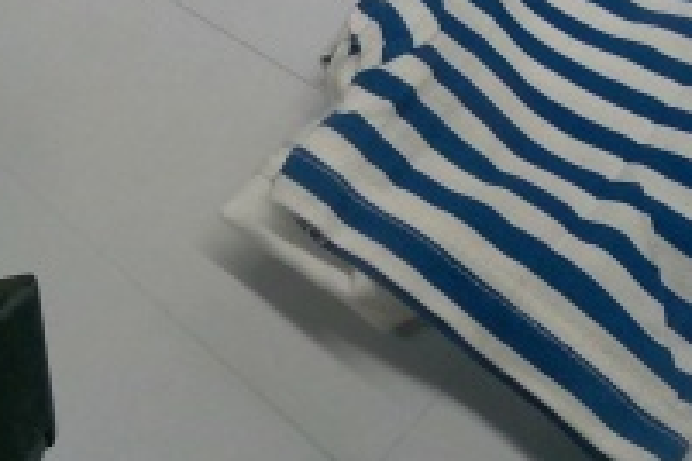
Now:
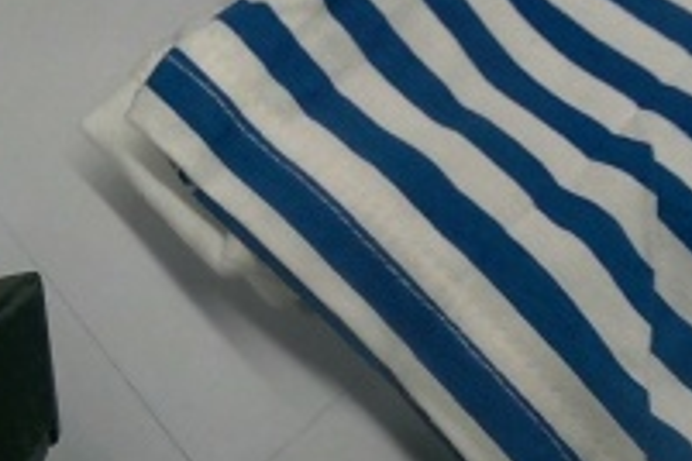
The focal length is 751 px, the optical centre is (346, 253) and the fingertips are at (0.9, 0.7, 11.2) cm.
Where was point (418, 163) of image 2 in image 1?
[480, 209]
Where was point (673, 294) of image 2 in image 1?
[674, 283]
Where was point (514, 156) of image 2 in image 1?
[546, 200]
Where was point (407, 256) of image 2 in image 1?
[485, 271]
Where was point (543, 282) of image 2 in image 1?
[584, 281]
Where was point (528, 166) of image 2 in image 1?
[557, 206]
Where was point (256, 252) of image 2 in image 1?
[377, 280]
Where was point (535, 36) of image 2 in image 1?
[542, 121]
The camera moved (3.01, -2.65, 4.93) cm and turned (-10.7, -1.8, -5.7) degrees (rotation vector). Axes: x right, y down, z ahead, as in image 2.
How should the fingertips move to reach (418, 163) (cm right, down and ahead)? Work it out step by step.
In image 1: (480, 209)
Lens distortion: small
Corrected for the turn = (480, 209) rotated by (10.7, 1.8, 5.7) degrees = (520, 80)
Shift in x = 520 − 418 = 102 px
Pixels from centre = 520 − 346 = 174 px
Depth = (focal length × move right − pixels from centre × move ahead) ÷ shift = (751 × 3.01 − 174 × 4.93) ÷ 102 = (2260.51 − 857.82) ÷ 102 = 1402.69 ÷ 102 = 13.8 cm
Right of the camera = (x − centre x) × depth ÷ focal length = (418 − 346) × 13.8 ÷ 751 = 1.3 cm
Down from the camera = (y − centre y) × depth ÷ focal length = (163 − 253) × 13.8 ÷ 751 = -1.7 cm
Offset = (right, down, depth) − fingertips = (1.3, -1.7, 13.8) − (0.9, 0.7, 11.2) = (0.4, -2.4, 2.6) cm
Is that point where the fingertips would close? no
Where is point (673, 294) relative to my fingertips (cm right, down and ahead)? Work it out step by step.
In image 1: (674, 283)
Lens distortion: small
Corrected for the turn = (674, 283) rotated by (10.7, 1.8, 5.7) degrees = (707, 176)
Shift in y = 176 − 294 = -118 px
Pixels from centre = 176 − 253 = -77 px
Depth = (focal length × move down − pixels from centre × move ahead) ÷ shift = (751 × (-2.65) − (-77) × 4.93) ÷ (-118) = (-1990.15 − (-379.61)) ÷ (-118) = -1610.54 ÷ (-118) = 13.6 cm
Right of the camera = (x − centre x) × depth ÷ focal length = (673 − 346) × 13.6 ÷ 751 = 5.9 cm
Down from the camera = (y − centre y) × depth ÷ focal length = (294 − 253) × 13.6 ÷ 751 = 0.7 cm
Offset = (right, down, depth) − fingertips = (5.9, 0.7, 13.6) − (0.9, 0.7, 11.2) = (5.0, 0.0, 2.4) cm
Is that point where the fingertips would close? no
